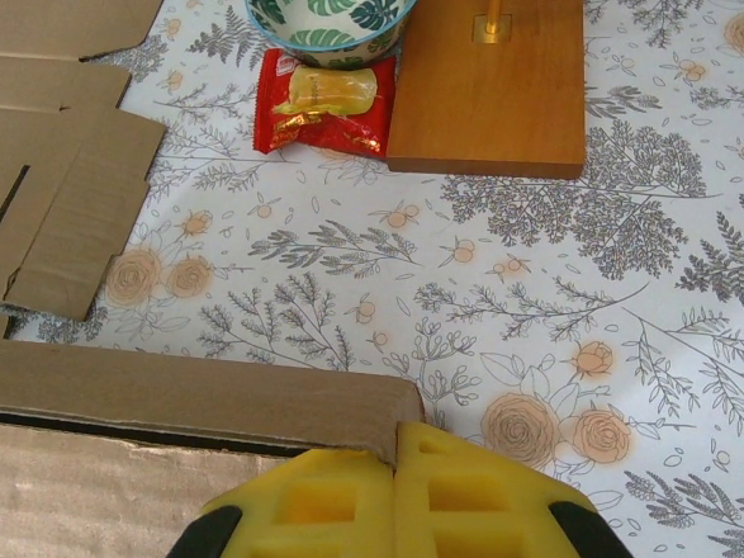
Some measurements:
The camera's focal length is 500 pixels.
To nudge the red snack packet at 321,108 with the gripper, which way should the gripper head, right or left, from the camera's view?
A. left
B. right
A
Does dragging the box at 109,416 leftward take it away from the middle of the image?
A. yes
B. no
A
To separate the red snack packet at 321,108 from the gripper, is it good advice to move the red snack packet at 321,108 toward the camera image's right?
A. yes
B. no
B
